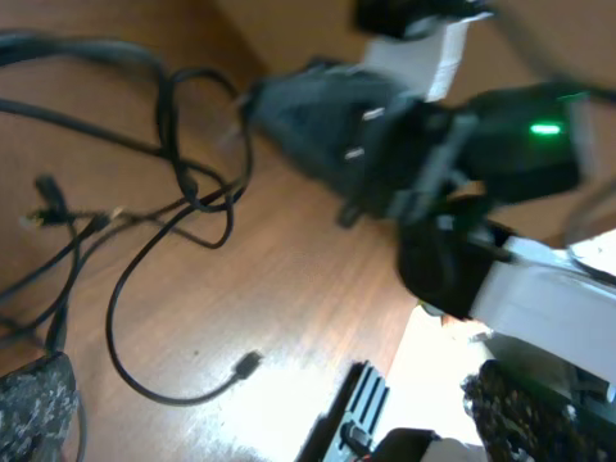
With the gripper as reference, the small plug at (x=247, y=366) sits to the left.
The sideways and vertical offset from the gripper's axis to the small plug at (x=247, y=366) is 44 mm to the left and 299 mm down.
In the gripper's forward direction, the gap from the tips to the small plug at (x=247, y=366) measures 313 mm.
